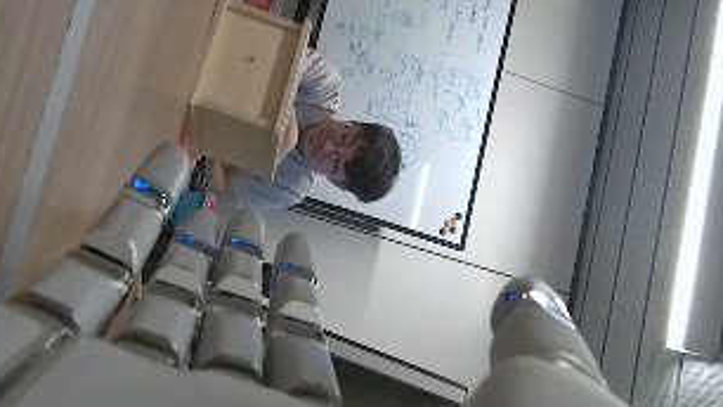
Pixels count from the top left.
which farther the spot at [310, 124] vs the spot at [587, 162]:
The spot at [587, 162]
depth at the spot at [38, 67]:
0.2 metres
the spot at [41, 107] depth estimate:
0.2 metres
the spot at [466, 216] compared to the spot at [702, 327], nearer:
The spot at [702, 327]
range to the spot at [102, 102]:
0.3 metres
